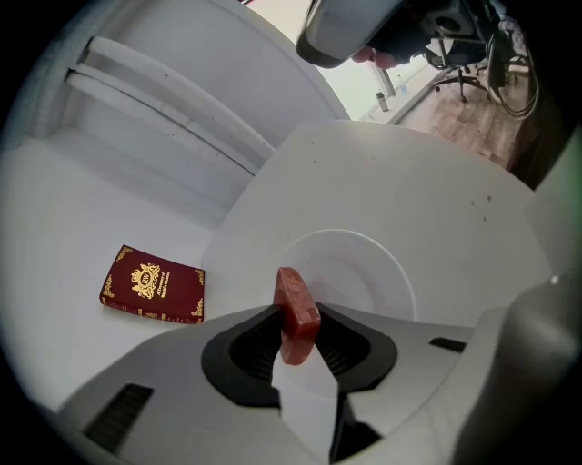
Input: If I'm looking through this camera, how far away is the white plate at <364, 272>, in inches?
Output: 4.0 inches
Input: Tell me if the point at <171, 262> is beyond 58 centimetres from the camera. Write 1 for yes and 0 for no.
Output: 0
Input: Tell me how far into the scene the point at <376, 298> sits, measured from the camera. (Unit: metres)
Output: 0.088 metres
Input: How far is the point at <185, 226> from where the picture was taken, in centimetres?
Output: 52.0 centimetres
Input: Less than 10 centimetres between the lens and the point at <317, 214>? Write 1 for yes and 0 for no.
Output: 0
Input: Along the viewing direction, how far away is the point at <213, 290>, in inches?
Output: 11.8 inches
